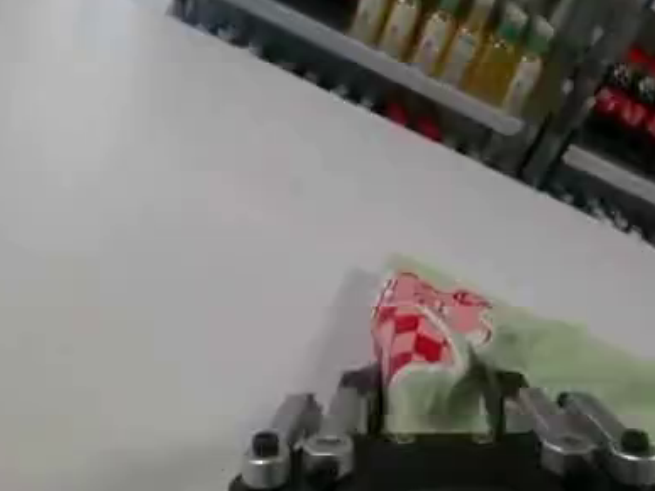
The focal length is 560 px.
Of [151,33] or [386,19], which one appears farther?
[386,19]

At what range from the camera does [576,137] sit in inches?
47.16

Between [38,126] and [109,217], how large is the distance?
0.08 m

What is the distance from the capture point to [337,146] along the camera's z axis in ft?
1.48

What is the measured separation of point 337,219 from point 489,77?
0.98m

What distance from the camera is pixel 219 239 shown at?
28.8cm

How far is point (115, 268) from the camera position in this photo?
0.24 m

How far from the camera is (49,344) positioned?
0.20 meters

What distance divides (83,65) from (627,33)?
99.3 cm

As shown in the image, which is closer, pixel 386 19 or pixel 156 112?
pixel 156 112

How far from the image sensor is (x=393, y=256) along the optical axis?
1.105 feet

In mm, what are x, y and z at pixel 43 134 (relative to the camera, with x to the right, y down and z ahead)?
(-145, -57, 307)

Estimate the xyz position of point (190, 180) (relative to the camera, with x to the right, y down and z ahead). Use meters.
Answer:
(-0.075, -0.036, 0.323)

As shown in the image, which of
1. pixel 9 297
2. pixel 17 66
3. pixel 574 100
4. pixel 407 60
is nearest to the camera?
pixel 9 297

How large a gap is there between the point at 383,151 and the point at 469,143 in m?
1.02

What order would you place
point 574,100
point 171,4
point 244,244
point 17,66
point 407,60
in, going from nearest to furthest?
point 244,244 < point 17,66 < point 574,100 < point 407,60 < point 171,4

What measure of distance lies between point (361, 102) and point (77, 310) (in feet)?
4.00

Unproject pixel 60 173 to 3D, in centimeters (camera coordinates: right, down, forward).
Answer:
(-12.6, -3.4, 28.5)

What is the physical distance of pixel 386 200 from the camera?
400mm

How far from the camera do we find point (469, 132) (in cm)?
141.7

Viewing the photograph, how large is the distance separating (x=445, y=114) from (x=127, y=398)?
1.32 meters

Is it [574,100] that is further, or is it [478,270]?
[574,100]

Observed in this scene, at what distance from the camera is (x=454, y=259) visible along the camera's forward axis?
363mm
